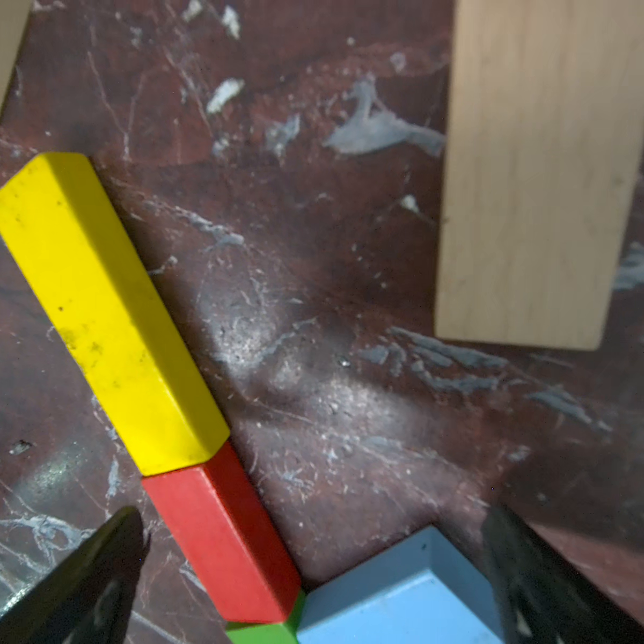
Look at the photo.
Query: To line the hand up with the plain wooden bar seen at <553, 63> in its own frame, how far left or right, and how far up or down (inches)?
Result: Right 1.5 inches and up 3.8 inches
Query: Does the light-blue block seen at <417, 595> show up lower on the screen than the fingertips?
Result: Yes
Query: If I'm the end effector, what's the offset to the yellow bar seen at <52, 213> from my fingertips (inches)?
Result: Left 2.7 inches, up 2.7 inches and forward 1.4 inches
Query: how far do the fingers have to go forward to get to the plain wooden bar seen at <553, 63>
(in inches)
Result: 0.2 inches
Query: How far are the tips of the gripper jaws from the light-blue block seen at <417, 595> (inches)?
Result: 1.4 inches
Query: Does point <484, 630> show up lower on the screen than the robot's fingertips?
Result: Yes
